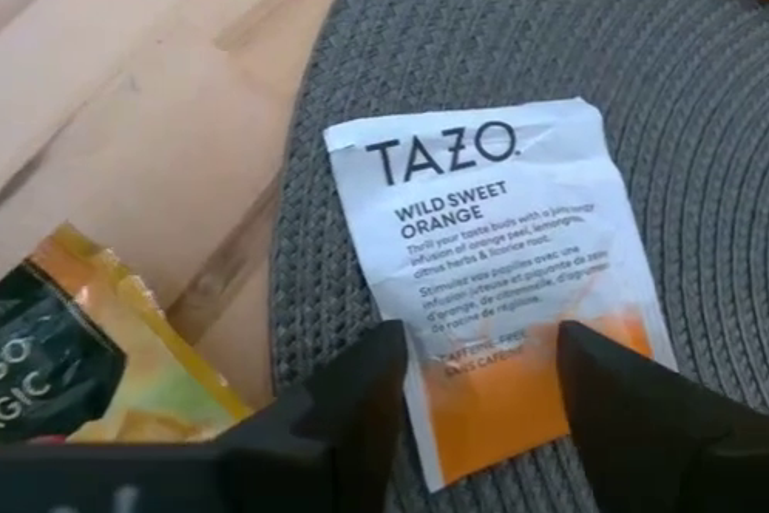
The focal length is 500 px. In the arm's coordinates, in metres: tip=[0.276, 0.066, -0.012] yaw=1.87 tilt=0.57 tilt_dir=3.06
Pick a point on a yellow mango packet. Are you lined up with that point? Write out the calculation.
Yellow mango packet: at (79, 365)
Going straight down, the gripper lands at: (482, 346)
Error right in the image ≈ -0.075 m
Error up in the image ≈ -0.004 m
Image right, in the arm's axes = (cos(yaw), sin(yaw)) = (cos(1.87), sin(1.87)) = (-0.295, 0.956)
Image up, in the arm's axes = (-sin(yaw), cos(yaw)) = (-0.956, -0.295)
Move = error right · image right + error up · image up = -0.075 · (-0.295, 0.956) + (-0.004) · (-0.956, -0.295) = (0.026, -0.071) m
Target = tip + move = (0.276, 0.066) + (0.026, -0.071) = (0.302, -0.005) m
Distance to move = √(0.026² + (-0.071)²) = 0.076 m
Lined up (within 0.02 m)? 0.076 ≥ 0.02, so no
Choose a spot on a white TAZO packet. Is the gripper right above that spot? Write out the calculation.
White TAZO packet: at (494, 226)
Going straight down, the gripper lands at: (482, 346)
Error right in the image ≈ 0.000 m
Error up in the image ≈ 0.024 m
Image right, in the arm's axes = (cos(yaw), sin(yaw)) = (cos(1.87), sin(1.87)) = (-0.295, 0.956)
Image up, in the arm's axes = (-sin(yaw), cos(yaw)) = (-0.956, -0.295)
Move = error right · image right + error up · image up = 0.000 · (-0.295, 0.956) + 0.024 · (-0.956, -0.295) = (-0.023, -0.007) m
Target = tip + move = (0.276, 0.066) + (-0.023, -0.007) = (0.253, 0.059) m
Distance to move = √((-0.023)² + (-0.007)²) = 0.024 m
Lined up (within 0.02 m)? 0.024 ≥ 0.02, so no
